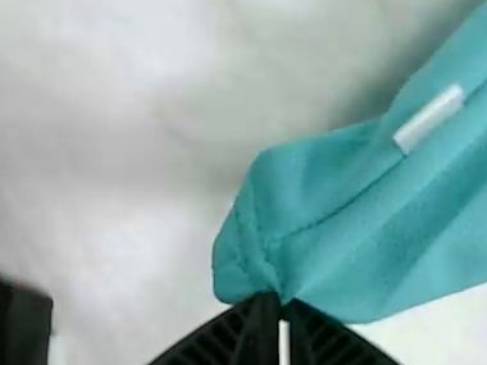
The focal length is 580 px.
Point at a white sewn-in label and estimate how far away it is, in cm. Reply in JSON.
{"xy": [449, 103], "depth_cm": 13.8}
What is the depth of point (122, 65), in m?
0.143
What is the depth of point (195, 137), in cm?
15.3
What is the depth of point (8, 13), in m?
0.136
